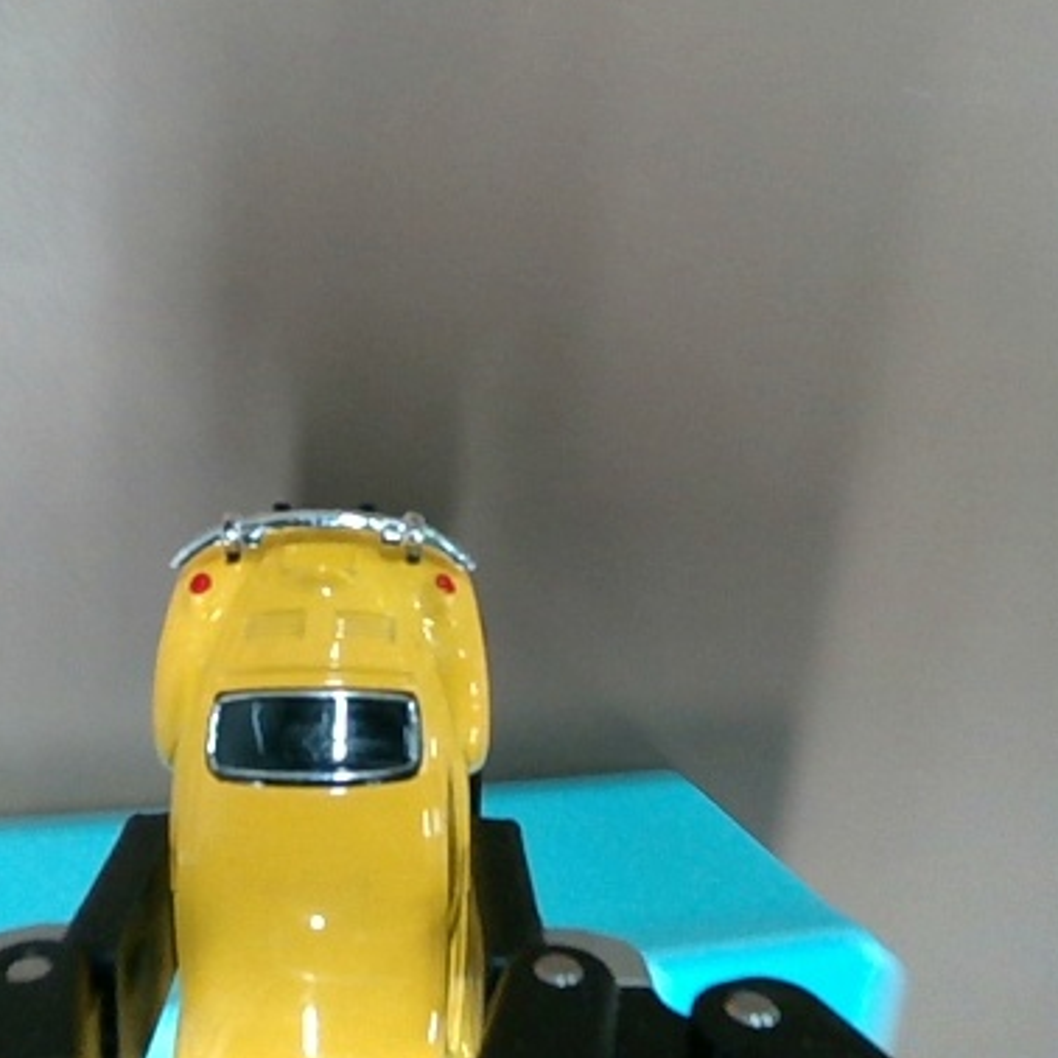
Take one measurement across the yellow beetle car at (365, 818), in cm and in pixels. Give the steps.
Actual span: about 3.8 cm
Endpoints: (172, 818), (471, 818)
Span in pixels = 471 - 172 = 299 px
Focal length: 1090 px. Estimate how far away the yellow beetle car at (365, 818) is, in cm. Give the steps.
Depth = focal length * actual span / span in pixels = 1090 * 3.8 / 299 = 13.9 cm
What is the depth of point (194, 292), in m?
0.30
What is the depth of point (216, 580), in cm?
15.0
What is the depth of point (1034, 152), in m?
0.35
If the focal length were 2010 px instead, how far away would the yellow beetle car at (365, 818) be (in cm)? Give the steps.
Depth = focal length * actual span / span in pixels = 2010 * 3.8 / 299 = 25.5 cm
